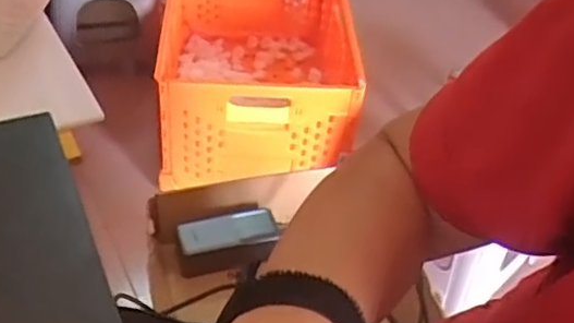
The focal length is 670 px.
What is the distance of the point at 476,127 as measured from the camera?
0.956 feet

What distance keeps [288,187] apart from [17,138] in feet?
1.577

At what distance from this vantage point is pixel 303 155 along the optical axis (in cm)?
139.0

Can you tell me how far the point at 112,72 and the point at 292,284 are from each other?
1579 mm

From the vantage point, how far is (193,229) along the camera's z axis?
84.8cm

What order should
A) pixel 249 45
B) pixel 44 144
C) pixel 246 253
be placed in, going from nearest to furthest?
pixel 44 144 < pixel 246 253 < pixel 249 45

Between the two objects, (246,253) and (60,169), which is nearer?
(60,169)

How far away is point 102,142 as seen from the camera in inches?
57.54

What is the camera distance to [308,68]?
188.6 cm

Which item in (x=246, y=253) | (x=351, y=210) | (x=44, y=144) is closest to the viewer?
(x=351, y=210)

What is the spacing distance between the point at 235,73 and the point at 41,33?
2.965 feet

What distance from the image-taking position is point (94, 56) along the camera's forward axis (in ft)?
5.581

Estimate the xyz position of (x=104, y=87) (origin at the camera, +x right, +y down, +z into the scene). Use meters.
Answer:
(-0.490, -0.196, 1.758)

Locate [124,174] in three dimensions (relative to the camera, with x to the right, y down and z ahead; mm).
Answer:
(-364, 28, 1477)

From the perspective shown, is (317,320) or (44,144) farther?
(44,144)

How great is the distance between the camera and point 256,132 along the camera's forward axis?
134.8 centimetres

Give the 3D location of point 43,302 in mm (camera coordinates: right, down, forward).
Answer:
(-182, 105, 488)

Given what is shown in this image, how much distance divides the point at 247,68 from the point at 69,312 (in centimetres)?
138.9

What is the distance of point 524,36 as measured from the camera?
0.281 metres

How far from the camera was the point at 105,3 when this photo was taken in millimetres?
1570

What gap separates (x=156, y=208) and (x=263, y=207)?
143mm

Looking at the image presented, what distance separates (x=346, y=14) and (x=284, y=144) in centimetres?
32.4
